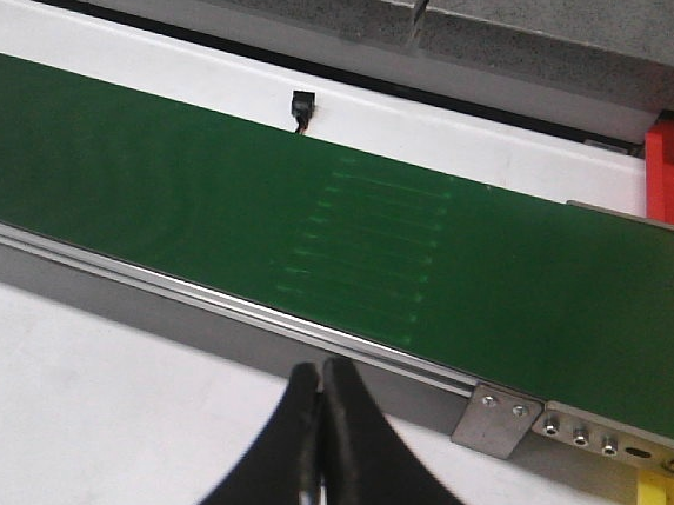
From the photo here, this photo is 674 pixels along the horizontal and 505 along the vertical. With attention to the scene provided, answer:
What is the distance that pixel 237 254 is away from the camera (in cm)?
33.8

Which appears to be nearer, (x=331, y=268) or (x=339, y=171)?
(x=331, y=268)

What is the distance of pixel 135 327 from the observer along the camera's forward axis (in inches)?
15.01

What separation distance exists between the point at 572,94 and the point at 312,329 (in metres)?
0.345

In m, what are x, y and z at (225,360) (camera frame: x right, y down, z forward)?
(-0.072, 0.069, 0.370)

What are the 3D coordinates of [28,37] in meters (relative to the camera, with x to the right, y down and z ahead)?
(-0.317, -0.221, 0.592)

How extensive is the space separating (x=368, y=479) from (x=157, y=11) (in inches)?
24.68

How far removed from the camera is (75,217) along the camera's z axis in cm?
34.8

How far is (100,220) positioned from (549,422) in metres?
0.274

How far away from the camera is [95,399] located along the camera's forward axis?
34.8 centimetres

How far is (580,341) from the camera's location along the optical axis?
317 millimetres

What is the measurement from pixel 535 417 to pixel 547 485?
0.062 meters

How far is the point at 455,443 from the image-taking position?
13.63 inches

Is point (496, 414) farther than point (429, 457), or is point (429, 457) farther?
point (429, 457)

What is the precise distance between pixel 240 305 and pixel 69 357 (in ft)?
0.422

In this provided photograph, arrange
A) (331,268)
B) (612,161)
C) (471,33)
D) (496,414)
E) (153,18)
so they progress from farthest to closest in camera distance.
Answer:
(153,18) > (612,161) > (471,33) > (331,268) > (496,414)

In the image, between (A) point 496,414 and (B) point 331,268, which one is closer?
(A) point 496,414

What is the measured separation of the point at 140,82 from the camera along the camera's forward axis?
0.555m

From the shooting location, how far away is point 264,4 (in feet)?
1.761

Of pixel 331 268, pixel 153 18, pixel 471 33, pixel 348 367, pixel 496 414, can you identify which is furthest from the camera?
pixel 153 18

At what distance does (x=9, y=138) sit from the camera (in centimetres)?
39.1

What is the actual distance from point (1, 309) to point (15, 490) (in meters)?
0.125

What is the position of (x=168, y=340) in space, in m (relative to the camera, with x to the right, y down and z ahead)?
(-0.110, 0.058, 0.377)
